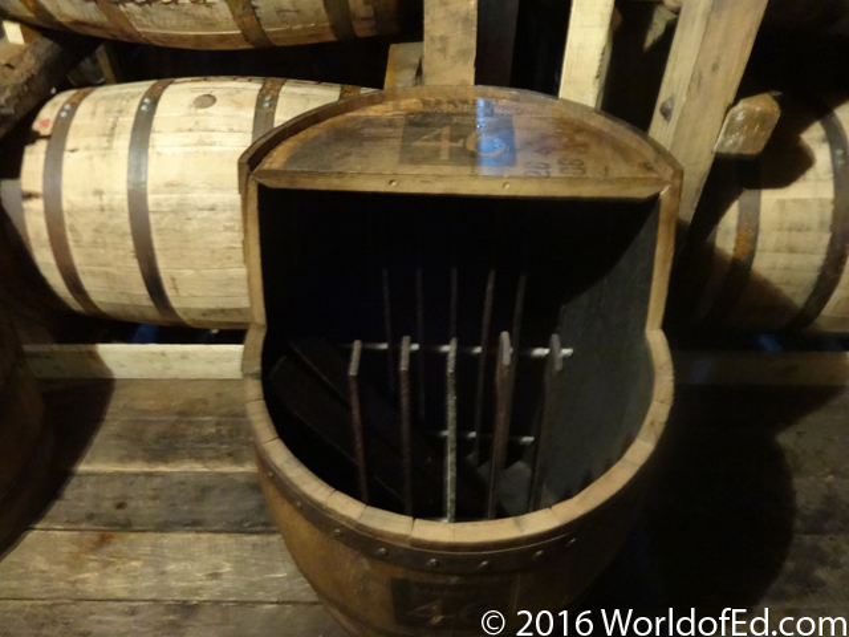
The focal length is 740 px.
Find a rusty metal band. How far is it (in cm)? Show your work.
Position in the image: (415, 552)
Edge pixels: (261, 470), (561, 555)
Span in the image = √((561 − 261)² + (555 − 470)²) = 312 px
Physical span ≈ 38.2 cm
Depth = focal length × physical span / span in the image = 740 × 38.2 / 312 = 90.6 cm
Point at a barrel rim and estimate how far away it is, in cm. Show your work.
Position in the image: (434, 531)
Edge pixels: (267, 475), (629, 483)
Span in the image = √((629 − 267)² + (483 − 475)²) = 362 px
Physical span ≈ 44.8 cm
Depth = focal length × physical span / span in the image = 740 × 44.8 / 362 = 91.6 cm
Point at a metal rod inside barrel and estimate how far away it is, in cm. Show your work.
Position in the image: (500, 421)
Edge pixels: (491, 519), (507, 333)
Span in the image = √((507 − 491)² + (519 − 333)²) = 187 px
Physical span ≈ 26.3 cm
Depth = focal length × physical span / span in the image = 740 × 26.3 / 187 = 104.1 cm
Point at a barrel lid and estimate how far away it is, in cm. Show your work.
Position in the image: (462, 146)
Edge pixels: (259, 142), (677, 166)
Span in the image = √((677 − 259)² + (166 − 142)²) = 419 px
Physical span ≈ 64.4 cm
Depth = focal length × physical span / span in the image = 740 × 64.4 / 419 = 113.7 cm
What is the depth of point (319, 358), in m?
1.32
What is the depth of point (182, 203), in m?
1.57
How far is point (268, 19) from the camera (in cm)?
161.5
